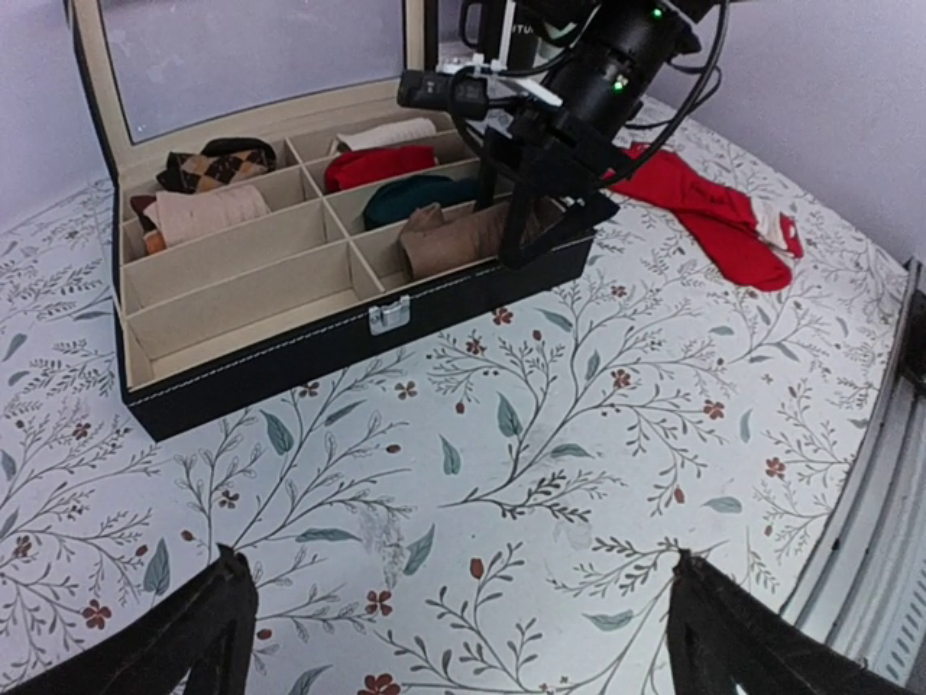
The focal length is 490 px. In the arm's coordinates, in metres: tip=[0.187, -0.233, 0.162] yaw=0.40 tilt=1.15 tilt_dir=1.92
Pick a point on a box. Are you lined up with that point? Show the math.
Box: pixel (233, 317)
Spot straight below the gripper: (427, 646)
Gap right in the picture ~ -0.142 m
Gap up in the picture ~ 0.195 m
Picture right, in the arm's axes = (cos(yaw), sin(yaw)) = (cos(0.40), sin(0.40)) = (0.921, 0.389)
Picture up, in the arm's axes = (-sin(yaw), cos(yaw)) = (-0.389, 0.921)
Move = gap right * picture right + gap up * picture up = -0.142 * (0.921, 0.389) + 0.195 * (-0.389, 0.921) = (-0.207, 0.124) m
New position = tip + move = (0.187, -0.233) + (-0.207, 0.124) = (-0.020, -0.109) m
Distance to move = sqrt((-0.207)**2 + 0.124**2) = 0.241 m
Lined up (within 0.02 m)? 0.241 >= 0.02, so no
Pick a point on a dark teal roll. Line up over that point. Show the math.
Dark teal roll: pixel (397, 201)
Spot straight below the gripper: (427, 646)
Gap right in the picture ~ -0.037 m
Gap up in the picture ~ 0.295 m
Picture right, in the arm's axes = (cos(yaw), sin(yaw)) = (cos(0.40), sin(0.40)) = (0.921, 0.389)
Picture up, in the arm's axes = (-sin(yaw), cos(yaw)) = (-0.389, 0.921)
Move = gap right * picture right + gap up * picture up = -0.037 * (0.921, 0.389) + 0.295 * (-0.389, 0.921) = (-0.149, 0.257) m
New position = tip + move = (0.187, -0.233) + (-0.149, 0.257) = (0.038, 0.024) m
Distance to move = sqrt((-0.149)**2 + 0.257**2) = 0.297 m
Lined up already (within 0.02 m)? 0.297 >= 0.02, so no
